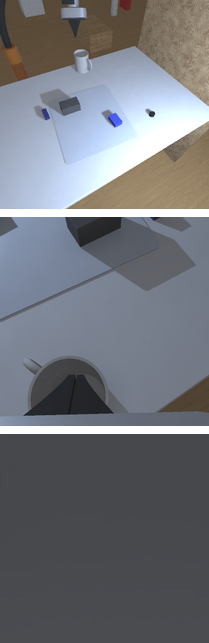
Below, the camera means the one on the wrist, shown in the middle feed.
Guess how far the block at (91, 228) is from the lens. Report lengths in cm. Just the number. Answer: 38.9
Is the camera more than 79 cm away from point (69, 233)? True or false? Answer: false
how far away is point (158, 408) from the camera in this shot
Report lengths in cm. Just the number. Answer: 32.1
